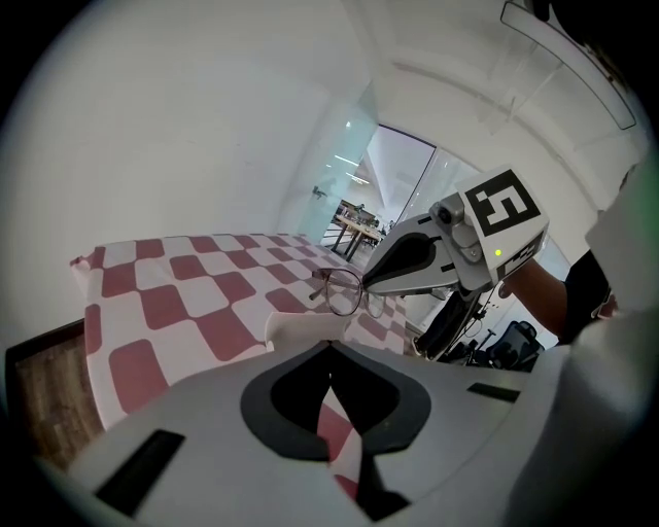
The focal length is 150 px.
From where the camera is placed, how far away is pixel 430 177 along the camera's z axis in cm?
173.9

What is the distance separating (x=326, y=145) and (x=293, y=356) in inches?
69.05

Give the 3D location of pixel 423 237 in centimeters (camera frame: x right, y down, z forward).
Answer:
(10.5, -3.1, 15.7)

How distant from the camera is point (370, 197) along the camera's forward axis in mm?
2617

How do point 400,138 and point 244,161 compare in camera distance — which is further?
point 400,138

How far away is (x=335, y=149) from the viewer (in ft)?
4.75

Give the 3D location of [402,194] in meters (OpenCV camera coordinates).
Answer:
(1.100, -1.077, 2.116)

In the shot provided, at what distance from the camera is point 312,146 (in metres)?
1.19

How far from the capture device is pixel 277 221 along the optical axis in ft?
4.64

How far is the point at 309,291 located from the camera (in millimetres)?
390

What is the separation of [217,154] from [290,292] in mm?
920

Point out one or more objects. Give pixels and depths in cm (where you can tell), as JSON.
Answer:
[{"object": "case", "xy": [293, 328], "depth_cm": 23.8}, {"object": "glasses", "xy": [345, 291]}]

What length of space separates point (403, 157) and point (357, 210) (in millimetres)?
1245

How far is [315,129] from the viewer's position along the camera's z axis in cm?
108.6

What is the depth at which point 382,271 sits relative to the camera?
18.0 cm

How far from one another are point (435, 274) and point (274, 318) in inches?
8.60

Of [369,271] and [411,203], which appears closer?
[369,271]

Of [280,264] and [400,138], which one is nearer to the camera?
[280,264]
